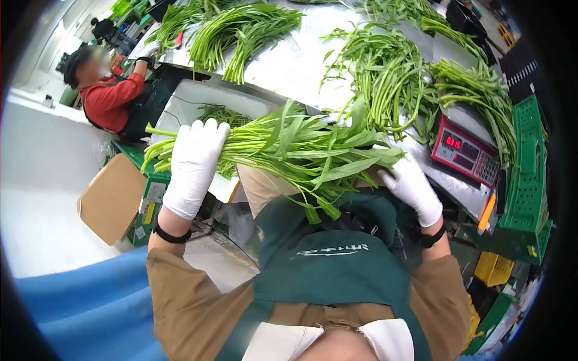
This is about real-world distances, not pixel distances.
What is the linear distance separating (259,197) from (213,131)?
0.981 feet

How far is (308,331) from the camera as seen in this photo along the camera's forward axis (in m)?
0.140

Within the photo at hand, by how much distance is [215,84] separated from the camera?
81.1 centimetres

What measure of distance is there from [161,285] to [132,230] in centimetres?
67.7

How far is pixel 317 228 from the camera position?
44.5 centimetres

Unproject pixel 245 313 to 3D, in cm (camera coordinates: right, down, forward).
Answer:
(-4.3, 17.5, 18.8)

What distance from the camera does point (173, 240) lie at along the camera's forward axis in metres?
0.278

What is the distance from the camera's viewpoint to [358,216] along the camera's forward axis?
473 millimetres

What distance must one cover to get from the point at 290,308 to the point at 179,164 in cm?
25.4

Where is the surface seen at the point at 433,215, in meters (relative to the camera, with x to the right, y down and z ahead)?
(0.291, 0.070, 0.253)

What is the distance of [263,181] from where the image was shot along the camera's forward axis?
524 mm

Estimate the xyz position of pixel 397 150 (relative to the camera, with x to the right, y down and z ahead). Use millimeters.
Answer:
(229, -53, 303)

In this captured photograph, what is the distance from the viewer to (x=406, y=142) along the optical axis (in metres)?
0.391

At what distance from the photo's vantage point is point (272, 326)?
0.155m

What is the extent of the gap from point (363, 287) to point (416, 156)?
36.3 centimetres

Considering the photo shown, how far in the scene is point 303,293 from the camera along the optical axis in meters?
0.222
